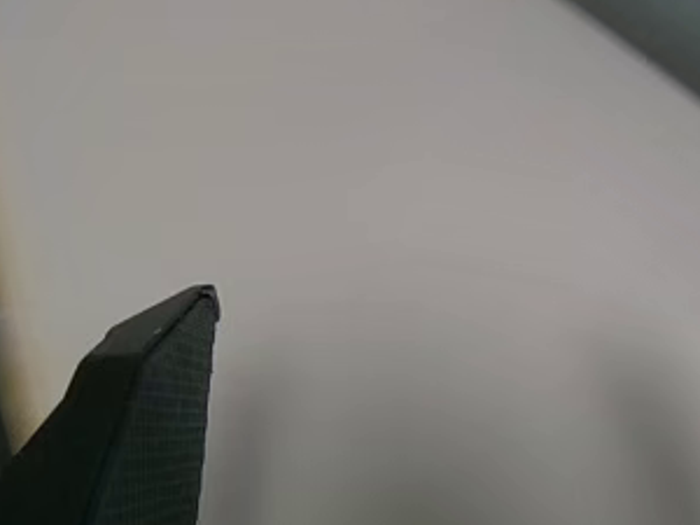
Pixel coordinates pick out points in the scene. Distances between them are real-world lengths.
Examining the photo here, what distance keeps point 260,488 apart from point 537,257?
8.3cm

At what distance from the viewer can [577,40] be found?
27.6 centimetres

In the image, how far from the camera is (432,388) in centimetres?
18.5

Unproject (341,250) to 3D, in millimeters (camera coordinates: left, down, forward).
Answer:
(2, -3, 217)

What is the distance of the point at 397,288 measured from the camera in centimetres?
20.6

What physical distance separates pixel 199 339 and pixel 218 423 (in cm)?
6.3

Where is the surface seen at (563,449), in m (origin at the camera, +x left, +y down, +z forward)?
(-0.041, 0.035, 0.172)

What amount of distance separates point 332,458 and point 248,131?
4.37 inches

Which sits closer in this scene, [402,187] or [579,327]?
[579,327]

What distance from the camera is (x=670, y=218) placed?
0.216 metres

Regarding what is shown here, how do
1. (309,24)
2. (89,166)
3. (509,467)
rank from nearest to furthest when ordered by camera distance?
1. (509,467)
2. (89,166)
3. (309,24)

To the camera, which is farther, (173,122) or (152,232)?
(173,122)

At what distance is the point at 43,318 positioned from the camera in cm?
20.9

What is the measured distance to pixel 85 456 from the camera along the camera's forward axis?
0.092m

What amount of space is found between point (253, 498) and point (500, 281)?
0.074m

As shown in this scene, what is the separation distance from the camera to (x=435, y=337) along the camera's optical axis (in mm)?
195

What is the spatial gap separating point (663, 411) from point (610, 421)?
0.43 inches

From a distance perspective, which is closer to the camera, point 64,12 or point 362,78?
point 362,78

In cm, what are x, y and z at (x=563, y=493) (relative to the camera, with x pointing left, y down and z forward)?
(-3.9, 4.2, 16.4)

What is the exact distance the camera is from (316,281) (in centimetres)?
21.0

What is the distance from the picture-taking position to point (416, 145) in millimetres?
244

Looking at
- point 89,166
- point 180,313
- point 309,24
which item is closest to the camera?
point 180,313

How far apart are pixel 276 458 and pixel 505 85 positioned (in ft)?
0.447
